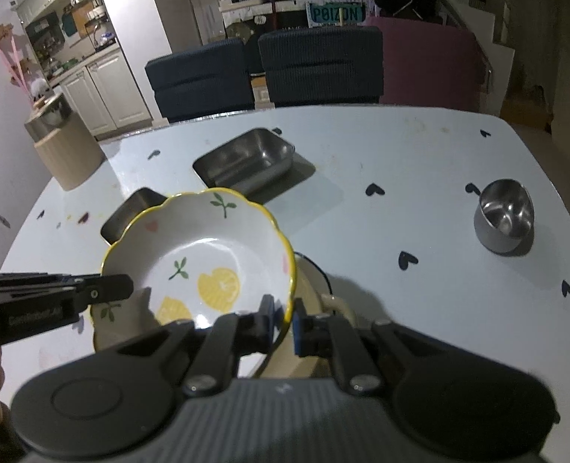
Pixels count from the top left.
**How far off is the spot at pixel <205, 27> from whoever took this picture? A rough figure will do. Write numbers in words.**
one thousand eight hundred sixty-three millimetres

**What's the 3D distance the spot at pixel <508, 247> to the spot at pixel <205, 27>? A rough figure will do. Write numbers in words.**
two thousand five hundred ninety-eight millimetres

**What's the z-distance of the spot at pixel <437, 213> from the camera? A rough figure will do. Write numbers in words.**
three hundred twenty-eight millimetres

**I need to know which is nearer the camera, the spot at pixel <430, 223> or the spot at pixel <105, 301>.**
the spot at pixel <105, 301>

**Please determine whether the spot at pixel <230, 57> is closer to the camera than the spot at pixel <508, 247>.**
no

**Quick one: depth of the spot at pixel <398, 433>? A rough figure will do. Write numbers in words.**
thirty-eight millimetres

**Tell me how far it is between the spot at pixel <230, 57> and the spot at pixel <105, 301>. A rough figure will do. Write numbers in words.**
eight hundred forty-three millimetres

